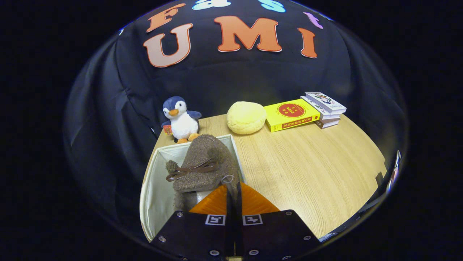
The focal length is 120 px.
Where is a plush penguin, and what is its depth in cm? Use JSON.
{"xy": [183, 122], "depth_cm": 45.4}
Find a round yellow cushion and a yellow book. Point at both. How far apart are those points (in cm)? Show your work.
Round yellow cushion: pixel (246, 114), depth ~ 44.3 cm
Yellow book: pixel (291, 113), depth ~ 50.7 cm
Gap across the image ~ 22.3 cm
Depth gap = 50.7 - 44.3 = 6.4 cm
Total distance = sqrt(gap across the image**2 + depth gap**2) = sqrt(22.3**2 + 6.4**2) = 23.2 cm
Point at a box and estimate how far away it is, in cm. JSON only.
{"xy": [156, 194], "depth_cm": 17.4}
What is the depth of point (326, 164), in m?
0.319
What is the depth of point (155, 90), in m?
0.594
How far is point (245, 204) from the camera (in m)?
0.090
